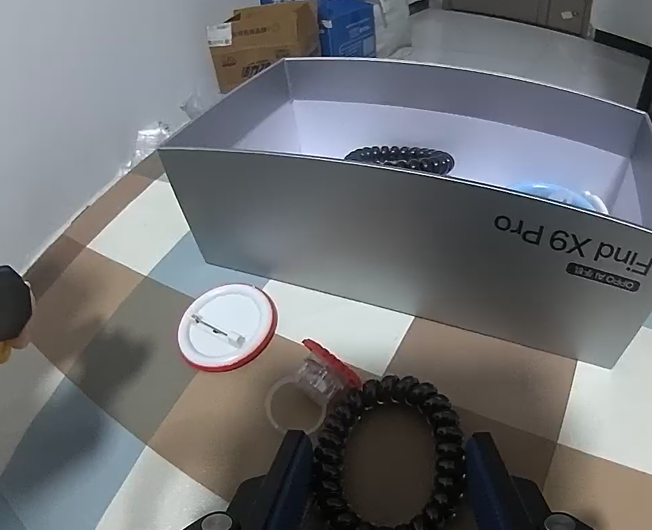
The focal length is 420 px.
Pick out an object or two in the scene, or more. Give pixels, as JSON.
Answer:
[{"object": "glossy black coil bracelet", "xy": [388, 465]}]

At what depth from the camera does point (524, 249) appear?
111 millimetres

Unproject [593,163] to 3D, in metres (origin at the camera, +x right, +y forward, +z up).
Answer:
(0.123, 0.167, 0.053)

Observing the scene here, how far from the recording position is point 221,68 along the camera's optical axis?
1.069m

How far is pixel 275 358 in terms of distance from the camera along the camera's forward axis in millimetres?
153

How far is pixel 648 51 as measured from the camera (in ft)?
5.097

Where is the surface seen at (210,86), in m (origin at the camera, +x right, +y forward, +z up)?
(-0.355, 1.152, 0.538)

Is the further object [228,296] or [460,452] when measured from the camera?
[228,296]

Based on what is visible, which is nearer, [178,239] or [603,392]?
[603,392]

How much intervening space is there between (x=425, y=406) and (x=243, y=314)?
0.082 m

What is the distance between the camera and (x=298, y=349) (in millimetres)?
154

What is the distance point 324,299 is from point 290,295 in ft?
0.048

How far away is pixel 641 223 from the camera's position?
123 mm

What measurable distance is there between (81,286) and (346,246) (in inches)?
5.99

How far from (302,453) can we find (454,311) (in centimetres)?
7.4

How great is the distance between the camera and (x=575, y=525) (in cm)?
5.8

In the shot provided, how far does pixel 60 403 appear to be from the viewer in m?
0.152

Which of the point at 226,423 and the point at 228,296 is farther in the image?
the point at 228,296
